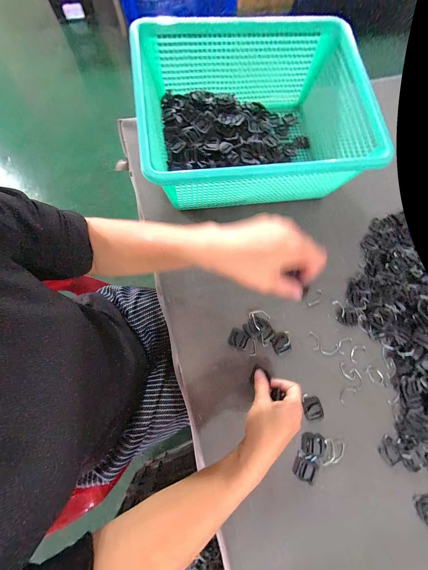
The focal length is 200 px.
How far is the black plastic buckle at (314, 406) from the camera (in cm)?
34.2
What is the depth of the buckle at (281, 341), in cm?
35.9
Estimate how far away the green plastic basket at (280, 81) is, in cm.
38.1
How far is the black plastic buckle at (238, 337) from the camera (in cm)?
36.0
